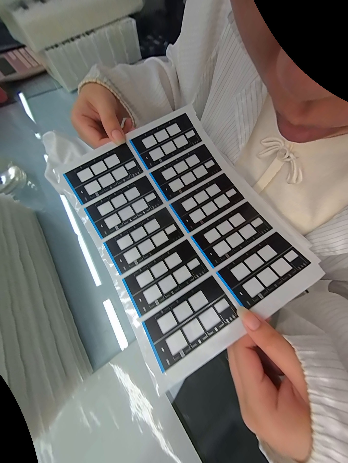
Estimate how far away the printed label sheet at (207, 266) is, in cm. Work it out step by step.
Edge pixels: (96, 149), (223, 352)
Actual size ≈ 29.2 cm
Size in pixels = sqrt((223 - 96)^2 + (352 - 149)^2) = 239 px
Focal length ≈ 150 px
Depth = focal length * actual size / size in pixels = 150 * 29.2 / 239 = 18.3 cm
